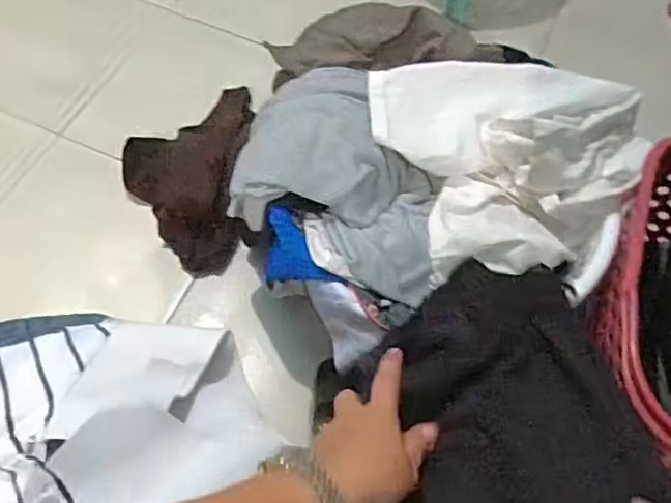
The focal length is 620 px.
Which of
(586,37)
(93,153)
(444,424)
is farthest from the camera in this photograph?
(586,37)

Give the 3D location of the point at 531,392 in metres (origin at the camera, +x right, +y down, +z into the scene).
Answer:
(0.144, 0.104, 0.458)

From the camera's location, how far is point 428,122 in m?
0.788

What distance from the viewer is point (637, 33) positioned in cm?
135.2

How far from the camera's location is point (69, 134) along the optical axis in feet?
4.045

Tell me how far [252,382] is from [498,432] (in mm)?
628

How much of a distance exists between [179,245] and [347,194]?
1.436 feet

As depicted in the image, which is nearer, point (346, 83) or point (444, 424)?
point (444, 424)

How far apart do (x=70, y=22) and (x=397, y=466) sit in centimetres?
158.5

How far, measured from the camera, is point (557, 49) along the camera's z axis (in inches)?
52.96

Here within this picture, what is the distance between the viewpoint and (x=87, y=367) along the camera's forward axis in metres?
0.455

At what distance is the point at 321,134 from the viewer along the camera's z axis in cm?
78.0

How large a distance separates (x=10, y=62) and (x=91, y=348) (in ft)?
4.574

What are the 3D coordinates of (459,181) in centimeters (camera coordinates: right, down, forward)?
(15.7, -8.9, 79.3)

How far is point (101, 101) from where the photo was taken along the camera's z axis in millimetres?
1298

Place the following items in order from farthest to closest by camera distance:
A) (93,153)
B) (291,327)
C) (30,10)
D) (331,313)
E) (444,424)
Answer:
(30,10), (93,153), (291,327), (331,313), (444,424)

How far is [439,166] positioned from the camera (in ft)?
2.485

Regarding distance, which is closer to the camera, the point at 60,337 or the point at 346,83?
the point at 60,337

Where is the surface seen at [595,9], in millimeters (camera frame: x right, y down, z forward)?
(598, -555, 1432)

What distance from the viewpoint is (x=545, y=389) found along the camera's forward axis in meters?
0.458

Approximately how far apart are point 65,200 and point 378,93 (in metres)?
0.678

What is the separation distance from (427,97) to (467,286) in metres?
0.367

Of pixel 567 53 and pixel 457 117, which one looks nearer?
pixel 457 117
